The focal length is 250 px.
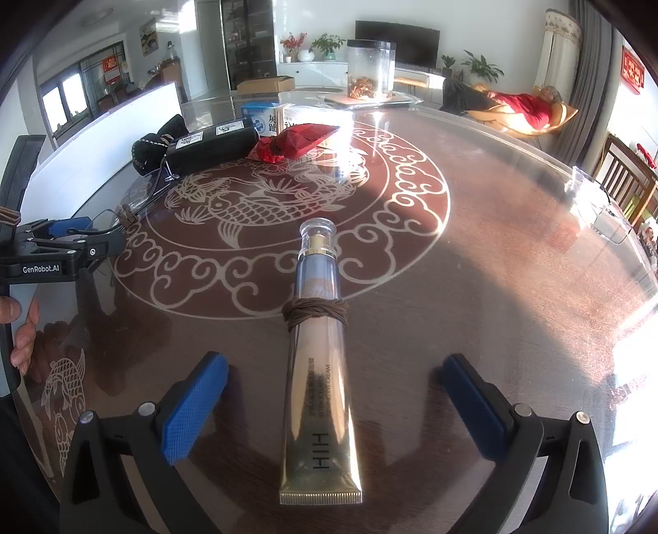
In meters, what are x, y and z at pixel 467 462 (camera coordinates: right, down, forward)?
(0.060, 0.080, 0.079)

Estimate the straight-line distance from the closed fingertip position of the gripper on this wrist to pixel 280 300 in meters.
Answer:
0.039

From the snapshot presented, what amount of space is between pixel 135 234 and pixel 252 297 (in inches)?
5.65

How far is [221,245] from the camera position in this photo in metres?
0.157

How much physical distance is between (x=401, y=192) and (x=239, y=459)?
0.207 meters

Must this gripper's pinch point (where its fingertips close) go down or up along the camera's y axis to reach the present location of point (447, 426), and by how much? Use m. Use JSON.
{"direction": "down", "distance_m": 0.027}

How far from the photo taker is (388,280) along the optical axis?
0.138 m

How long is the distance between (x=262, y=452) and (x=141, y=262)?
0.156m

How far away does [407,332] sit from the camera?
0.393 ft

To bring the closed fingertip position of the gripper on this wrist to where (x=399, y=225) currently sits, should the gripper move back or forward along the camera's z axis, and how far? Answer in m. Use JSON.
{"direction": "forward", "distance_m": 0.038}

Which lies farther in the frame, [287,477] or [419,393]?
[419,393]

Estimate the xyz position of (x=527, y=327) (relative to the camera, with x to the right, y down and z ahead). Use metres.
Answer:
(0.117, 0.027, 0.118)

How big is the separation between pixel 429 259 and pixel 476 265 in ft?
0.113

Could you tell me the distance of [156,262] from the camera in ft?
0.487

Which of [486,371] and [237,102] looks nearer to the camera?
[486,371]

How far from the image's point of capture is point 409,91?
1871 millimetres

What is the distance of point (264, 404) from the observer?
99mm

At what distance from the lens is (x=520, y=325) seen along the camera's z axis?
0.392ft

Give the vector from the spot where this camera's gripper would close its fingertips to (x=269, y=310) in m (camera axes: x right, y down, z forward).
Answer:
(-0.034, -0.022, -0.002)

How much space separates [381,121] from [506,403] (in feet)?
1.198

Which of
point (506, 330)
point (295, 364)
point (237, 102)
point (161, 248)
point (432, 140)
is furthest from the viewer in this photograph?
point (237, 102)

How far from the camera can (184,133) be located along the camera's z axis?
25.0 centimetres

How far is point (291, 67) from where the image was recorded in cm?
208.6

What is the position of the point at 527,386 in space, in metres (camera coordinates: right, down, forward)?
(0.104, 0.056, 0.097)

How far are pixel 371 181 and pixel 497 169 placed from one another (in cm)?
18.2

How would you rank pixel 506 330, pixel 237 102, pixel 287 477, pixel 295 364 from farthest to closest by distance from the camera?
1. pixel 237 102
2. pixel 506 330
3. pixel 295 364
4. pixel 287 477

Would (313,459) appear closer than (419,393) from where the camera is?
Yes
